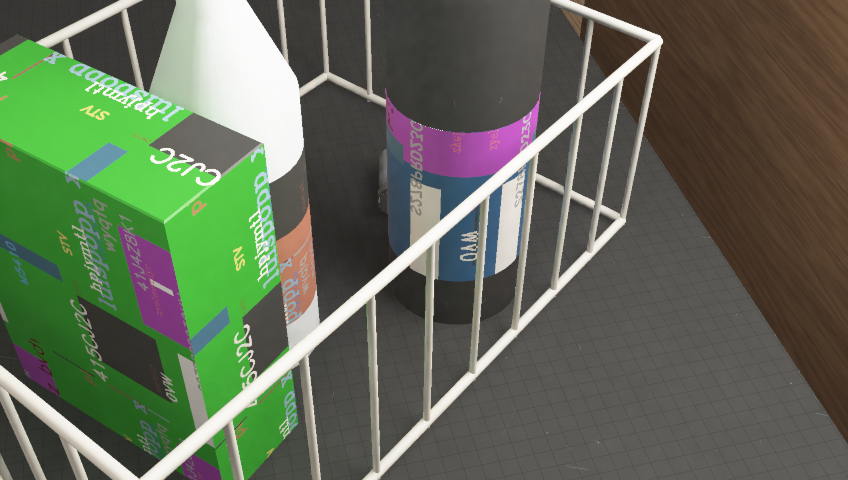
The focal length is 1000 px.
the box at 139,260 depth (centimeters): 44
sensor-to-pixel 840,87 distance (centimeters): 83
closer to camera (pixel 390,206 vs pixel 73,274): pixel 73,274
